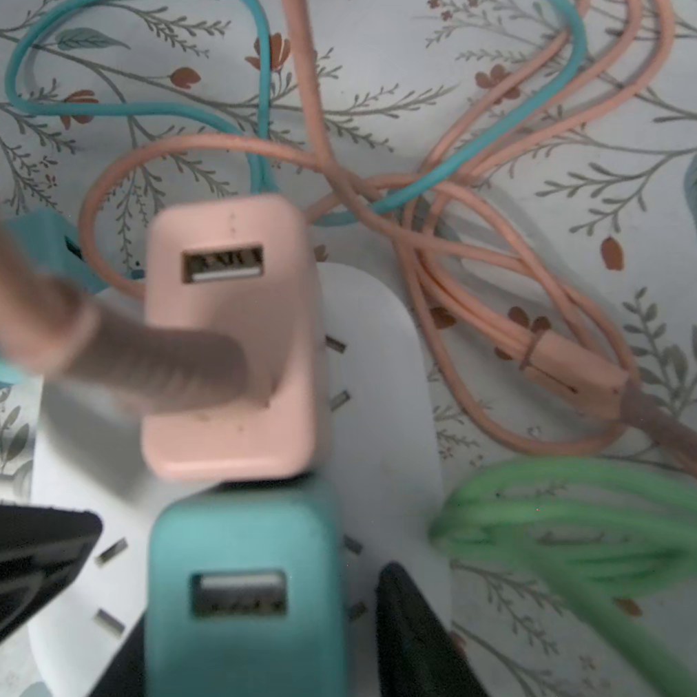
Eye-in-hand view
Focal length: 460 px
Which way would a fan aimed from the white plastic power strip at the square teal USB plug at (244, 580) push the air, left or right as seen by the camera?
Left

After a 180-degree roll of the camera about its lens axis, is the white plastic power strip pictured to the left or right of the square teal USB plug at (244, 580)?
Left

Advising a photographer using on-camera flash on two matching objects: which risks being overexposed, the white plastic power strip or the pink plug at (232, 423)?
The pink plug

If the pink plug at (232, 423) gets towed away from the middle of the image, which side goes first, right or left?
Left

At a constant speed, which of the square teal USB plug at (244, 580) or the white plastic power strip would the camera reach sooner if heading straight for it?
The square teal USB plug

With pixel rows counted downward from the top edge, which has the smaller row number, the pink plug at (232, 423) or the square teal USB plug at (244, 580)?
The pink plug

